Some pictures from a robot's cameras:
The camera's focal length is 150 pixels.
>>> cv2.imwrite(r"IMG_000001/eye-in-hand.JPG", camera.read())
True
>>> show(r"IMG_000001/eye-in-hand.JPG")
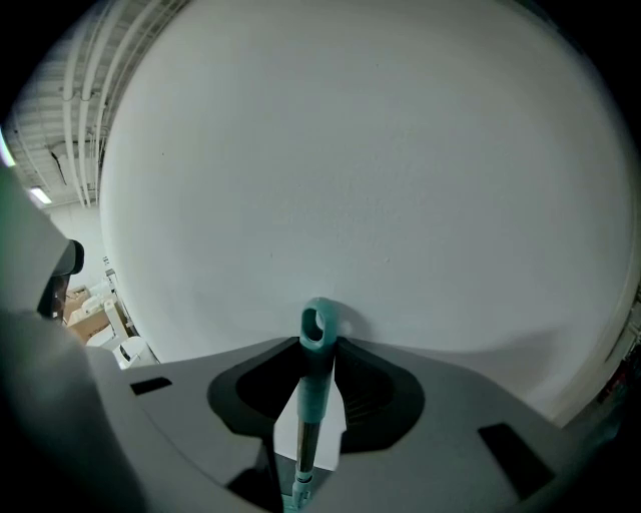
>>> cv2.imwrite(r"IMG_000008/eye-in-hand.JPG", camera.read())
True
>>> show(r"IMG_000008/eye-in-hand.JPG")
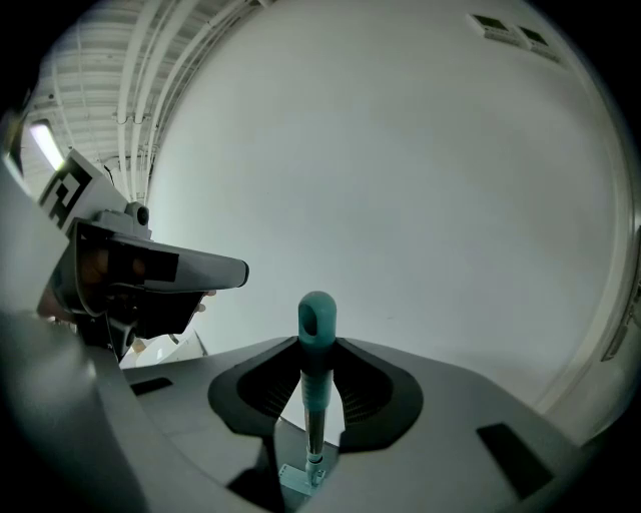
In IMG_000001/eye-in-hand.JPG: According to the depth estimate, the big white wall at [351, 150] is 6.4 centimetres from the camera.
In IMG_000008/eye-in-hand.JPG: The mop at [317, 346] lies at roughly 9.1 centimetres from the camera.
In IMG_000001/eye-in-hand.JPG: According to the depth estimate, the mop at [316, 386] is 9.9 centimetres from the camera.
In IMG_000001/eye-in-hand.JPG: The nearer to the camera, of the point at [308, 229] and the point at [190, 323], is the point at [308, 229].
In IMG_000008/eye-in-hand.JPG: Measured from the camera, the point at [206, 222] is 49.4 centimetres away.
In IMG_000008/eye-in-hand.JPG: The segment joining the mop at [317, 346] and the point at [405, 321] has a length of 19.7 centimetres.
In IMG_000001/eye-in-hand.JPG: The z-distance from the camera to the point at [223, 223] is 10.0 centimetres.
